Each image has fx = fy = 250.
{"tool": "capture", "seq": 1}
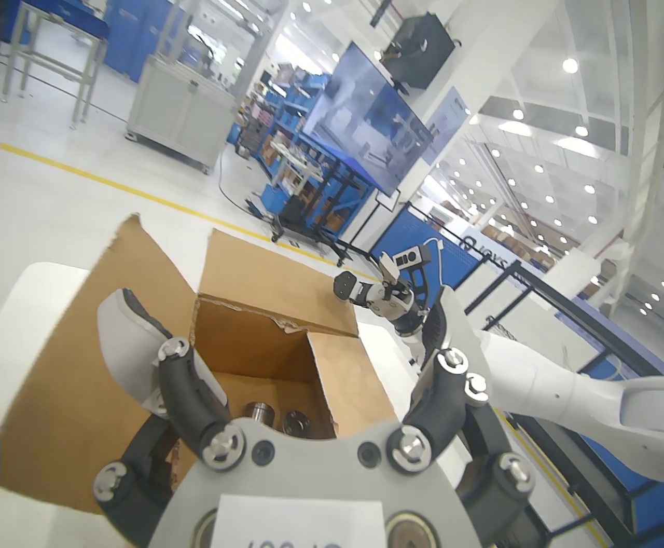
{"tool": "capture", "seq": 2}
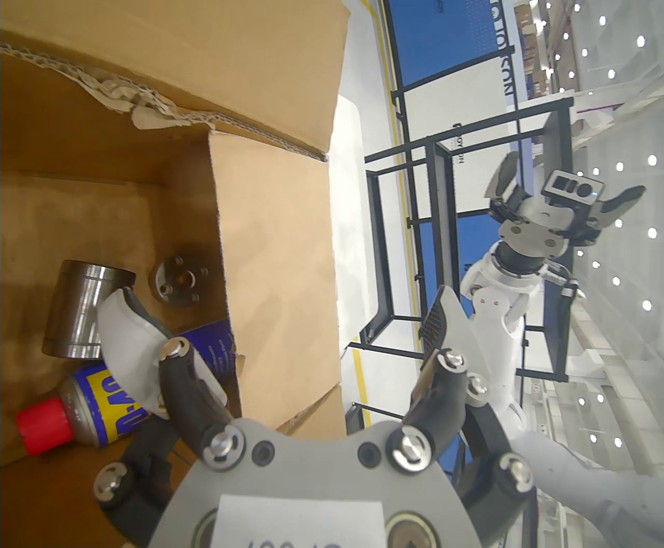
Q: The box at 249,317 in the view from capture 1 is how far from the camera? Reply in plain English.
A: Relative to the camera, the box at 249,317 in the view from capture 1 sits at a depth of 0.37 m.
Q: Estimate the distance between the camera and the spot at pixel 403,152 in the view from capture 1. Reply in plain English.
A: The spot at pixel 403,152 in the view from capture 1 sits 2.83 m from the camera.
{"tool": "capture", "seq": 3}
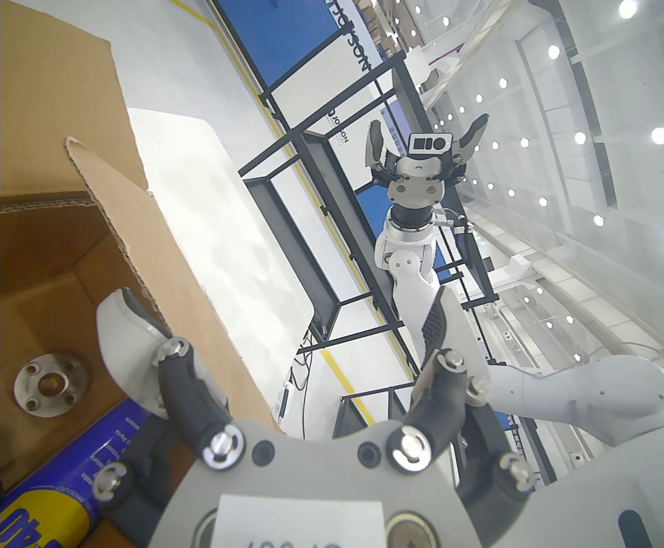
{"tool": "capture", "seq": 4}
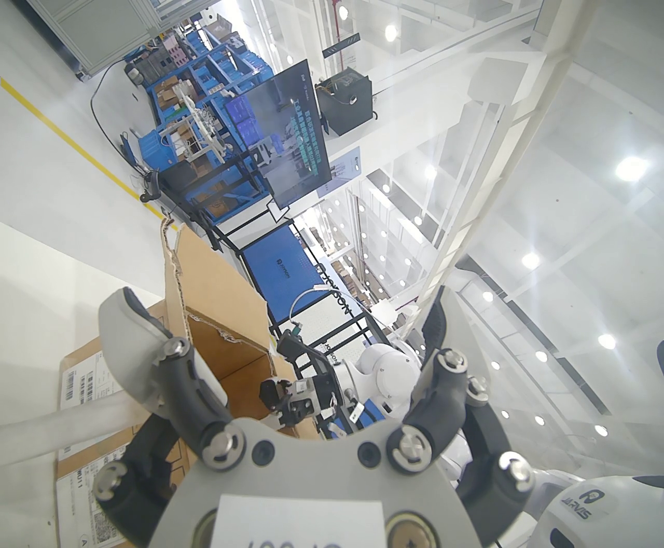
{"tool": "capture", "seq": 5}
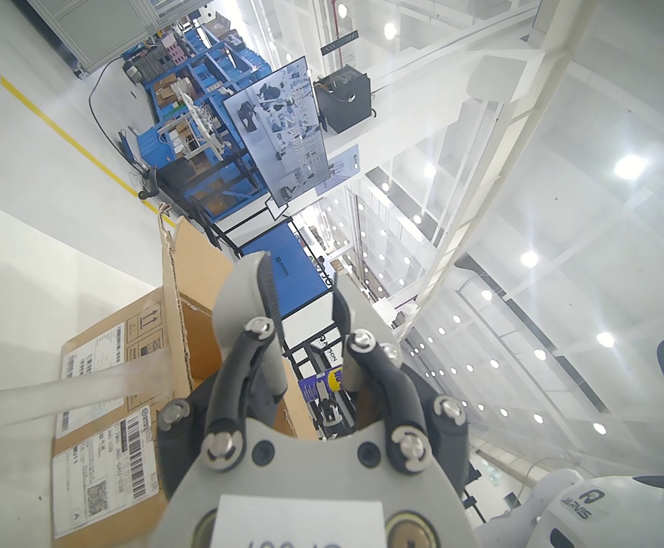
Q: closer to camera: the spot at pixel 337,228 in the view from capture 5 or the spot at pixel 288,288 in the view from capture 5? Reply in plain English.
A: Between the spot at pixel 337,228 in the view from capture 5 and the spot at pixel 288,288 in the view from capture 5, the one that comes first in depth is the spot at pixel 288,288 in the view from capture 5.
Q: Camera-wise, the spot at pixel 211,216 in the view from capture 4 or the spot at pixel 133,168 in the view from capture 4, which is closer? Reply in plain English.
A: Between the spot at pixel 211,216 in the view from capture 4 and the spot at pixel 133,168 in the view from capture 4, the one more in the foreground is the spot at pixel 133,168 in the view from capture 4.
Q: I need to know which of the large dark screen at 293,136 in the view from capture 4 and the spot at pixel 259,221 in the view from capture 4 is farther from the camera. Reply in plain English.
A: Of the large dark screen at 293,136 in the view from capture 4 and the spot at pixel 259,221 in the view from capture 4, the more distant from the viewpoint is the spot at pixel 259,221 in the view from capture 4.
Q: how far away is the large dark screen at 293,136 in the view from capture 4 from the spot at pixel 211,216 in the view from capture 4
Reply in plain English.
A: The segment joining the spot at pixel 211,216 in the view from capture 4 and the large dark screen at 293,136 in the view from capture 4 has a length of 1.62 m.
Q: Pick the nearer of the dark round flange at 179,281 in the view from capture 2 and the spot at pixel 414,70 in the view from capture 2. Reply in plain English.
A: Comparing the dark round flange at 179,281 in the view from capture 2 with the spot at pixel 414,70 in the view from capture 2, the nearer to the camera is the dark round flange at 179,281 in the view from capture 2.
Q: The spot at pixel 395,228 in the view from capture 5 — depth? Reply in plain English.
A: The range from the camera to the spot at pixel 395,228 in the view from capture 5 is 6.42 m.
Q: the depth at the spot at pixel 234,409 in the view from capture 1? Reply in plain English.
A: Judging by eye, the spot at pixel 234,409 in the view from capture 1 is 0.39 m from the camera.
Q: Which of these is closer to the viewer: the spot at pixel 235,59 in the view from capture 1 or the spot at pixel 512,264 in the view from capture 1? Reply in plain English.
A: Of the spot at pixel 235,59 in the view from capture 1 and the spot at pixel 512,264 in the view from capture 1, the one in front from the camera's view is the spot at pixel 512,264 in the view from capture 1.
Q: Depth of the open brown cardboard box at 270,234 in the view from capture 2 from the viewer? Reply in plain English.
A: Judging by eye, the open brown cardboard box at 270,234 in the view from capture 2 is 0.19 m from the camera.
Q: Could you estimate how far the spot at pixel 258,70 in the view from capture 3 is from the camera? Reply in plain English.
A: Judging by eye, the spot at pixel 258,70 in the view from capture 3 is 2.71 m from the camera.
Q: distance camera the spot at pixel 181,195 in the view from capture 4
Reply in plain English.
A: Seen from the camera, the spot at pixel 181,195 in the view from capture 4 lies at a depth of 2.56 m.
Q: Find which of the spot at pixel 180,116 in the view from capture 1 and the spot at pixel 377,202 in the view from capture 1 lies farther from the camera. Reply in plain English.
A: Of the spot at pixel 180,116 in the view from capture 1 and the spot at pixel 377,202 in the view from capture 1, the camera is farther from the spot at pixel 377,202 in the view from capture 1.
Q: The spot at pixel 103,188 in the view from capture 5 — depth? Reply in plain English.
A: In camera coordinates, the spot at pixel 103,188 in the view from capture 5 has a depth of 1.64 m.
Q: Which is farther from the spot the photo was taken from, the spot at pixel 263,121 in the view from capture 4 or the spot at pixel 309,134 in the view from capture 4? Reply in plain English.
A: Checking the spot at pixel 263,121 in the view from capture 4 against the spot at pixel 309,134 in the view from capture 4, the farther from the camera turns out to be the spot at pixel 309,134 in the view from capture 4.
